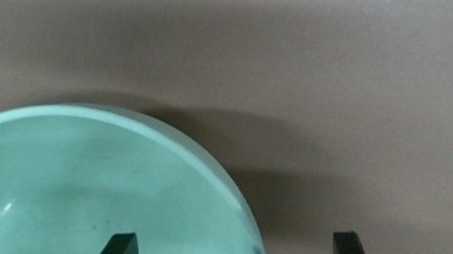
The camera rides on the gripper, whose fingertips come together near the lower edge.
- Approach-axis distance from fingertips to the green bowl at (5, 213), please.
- Approx. 4.9 centimeters.
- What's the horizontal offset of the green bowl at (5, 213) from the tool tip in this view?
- Left: 9.9 centimeters.
